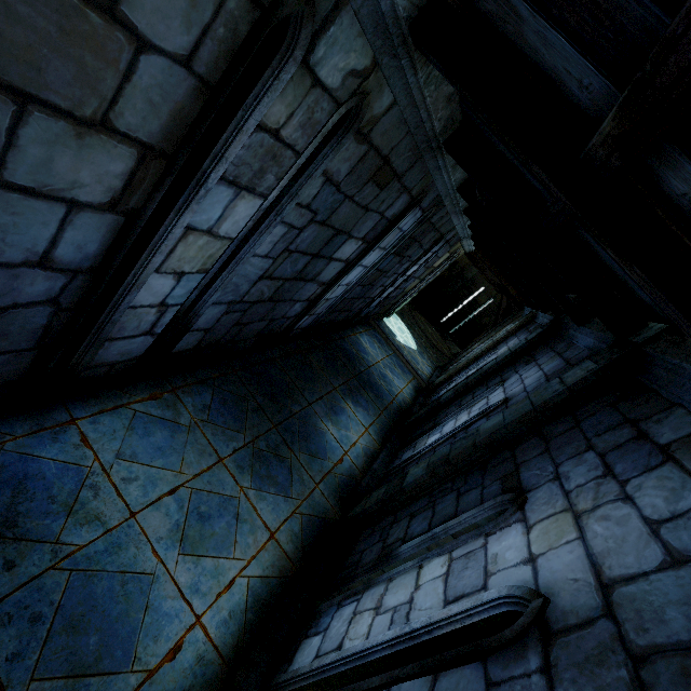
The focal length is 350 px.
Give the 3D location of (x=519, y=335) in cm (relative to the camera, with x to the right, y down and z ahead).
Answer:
(464, -27, 919)

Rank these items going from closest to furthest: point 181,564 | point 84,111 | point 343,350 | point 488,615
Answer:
point 84,111 < point 488,615 < point 181,564 < point 343,350

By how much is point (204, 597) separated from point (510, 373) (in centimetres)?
568

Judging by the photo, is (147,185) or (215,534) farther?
(215,534)

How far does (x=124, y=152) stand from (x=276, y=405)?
13.7ft

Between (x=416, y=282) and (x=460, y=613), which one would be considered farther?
(x=416, y=282)

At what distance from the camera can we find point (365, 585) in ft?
10.2

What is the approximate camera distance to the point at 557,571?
1.86 m

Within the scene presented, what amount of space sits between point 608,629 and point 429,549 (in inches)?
70.2

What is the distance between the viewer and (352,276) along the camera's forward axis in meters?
6.46

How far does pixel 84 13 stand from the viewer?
1325 mm

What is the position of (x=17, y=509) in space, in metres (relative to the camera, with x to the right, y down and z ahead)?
(-2.45, 1.22, 2.58)

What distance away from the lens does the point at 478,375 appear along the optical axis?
731cm

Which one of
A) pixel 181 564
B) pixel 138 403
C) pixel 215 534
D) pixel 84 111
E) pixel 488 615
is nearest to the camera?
pixel 84 111

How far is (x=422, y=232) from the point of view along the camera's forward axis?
7.07 m

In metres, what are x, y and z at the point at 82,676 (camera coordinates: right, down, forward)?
(-1.75, 2.20, 2.30)

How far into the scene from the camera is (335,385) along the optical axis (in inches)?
287

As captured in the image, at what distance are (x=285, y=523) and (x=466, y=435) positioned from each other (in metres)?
2.48

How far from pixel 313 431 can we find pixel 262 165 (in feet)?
13.9

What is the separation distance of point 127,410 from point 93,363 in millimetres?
666

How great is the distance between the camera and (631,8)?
1217mm

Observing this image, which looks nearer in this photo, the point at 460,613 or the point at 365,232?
the point at 460,613

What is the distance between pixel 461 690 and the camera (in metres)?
1.65
